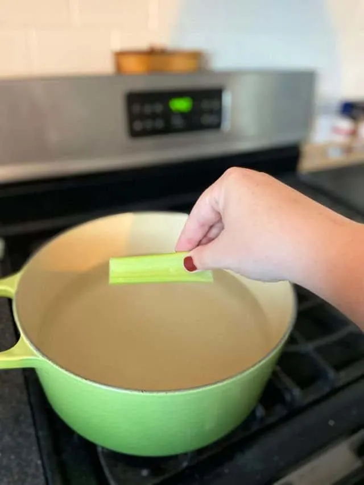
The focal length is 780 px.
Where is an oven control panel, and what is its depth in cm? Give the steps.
Pixel: (173, 111)
Edges: (127, 115), (222, 108)
Size in pixels = √((222 − 127)² + (115 − 108)²) = 95 px
Actual size ≈ 16.8 cm
Distance = focal length × actual size ÷ size in pixels = 780 × 16.8 ÷ 95 = 137.9 cm
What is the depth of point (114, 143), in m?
1.365
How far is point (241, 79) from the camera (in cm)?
141.2
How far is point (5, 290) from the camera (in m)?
1.023
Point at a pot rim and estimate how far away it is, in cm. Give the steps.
Pixel: (139, 390)
Edges: (12, 302), (280, 347)
Size in pixels = √((280 − 12)² + (347 − 302)²) = 272 px
Actual size ≈ 31.3 cm
Distance = focal length × actual size ÷ size in pixels = 780 × 31.3 ÷ 272 = 89.8 cm
